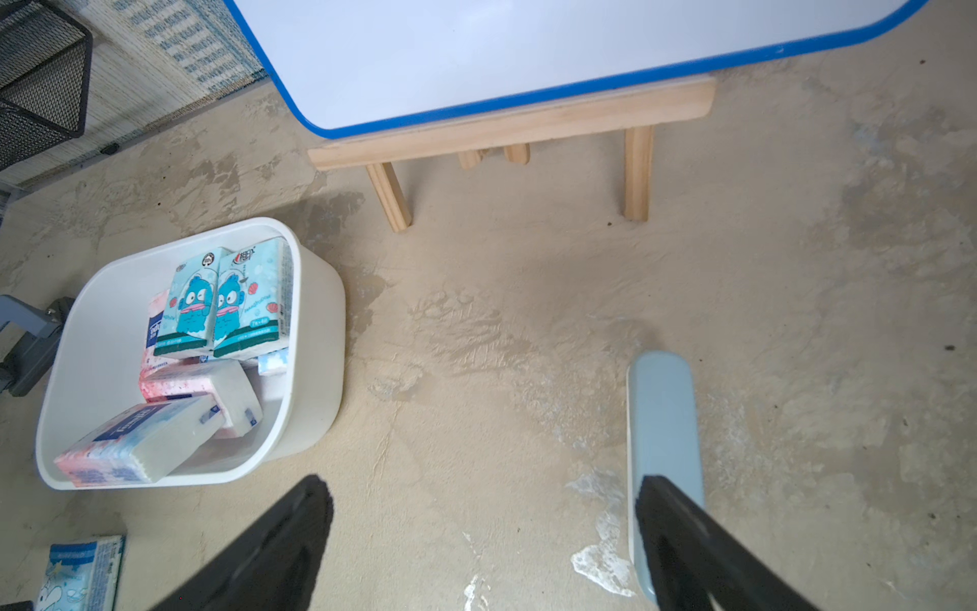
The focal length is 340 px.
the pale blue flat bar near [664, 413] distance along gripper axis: 0.065 metres.
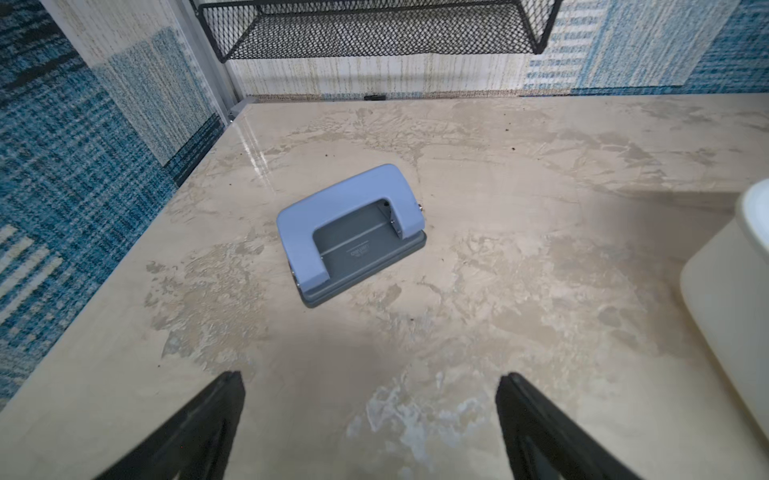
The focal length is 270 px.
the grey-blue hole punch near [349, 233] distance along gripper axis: 0.126 metres.
